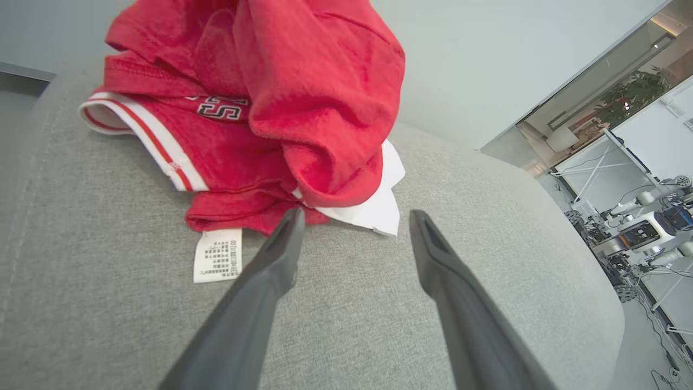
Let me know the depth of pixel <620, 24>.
71 cm or so.
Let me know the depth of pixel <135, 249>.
14 cm or so.
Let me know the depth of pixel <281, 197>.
17 cm or so.
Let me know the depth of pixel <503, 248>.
36 cm or so.
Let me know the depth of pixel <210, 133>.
17 cm or so.
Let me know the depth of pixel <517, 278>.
33 cm or so.
